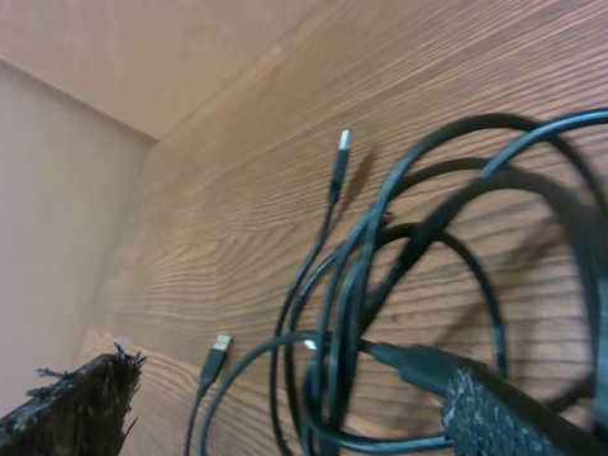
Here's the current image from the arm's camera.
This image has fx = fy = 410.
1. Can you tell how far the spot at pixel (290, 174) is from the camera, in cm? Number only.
35.5
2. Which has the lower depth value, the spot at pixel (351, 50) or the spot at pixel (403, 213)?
spot at pixel (403, 213)
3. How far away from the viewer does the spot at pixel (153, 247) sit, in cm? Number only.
59.7
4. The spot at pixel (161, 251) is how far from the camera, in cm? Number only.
56.2
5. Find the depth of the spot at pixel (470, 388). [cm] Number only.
8.5
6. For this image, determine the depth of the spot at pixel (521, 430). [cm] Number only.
6.7
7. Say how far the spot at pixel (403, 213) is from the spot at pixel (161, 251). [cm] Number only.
41.4
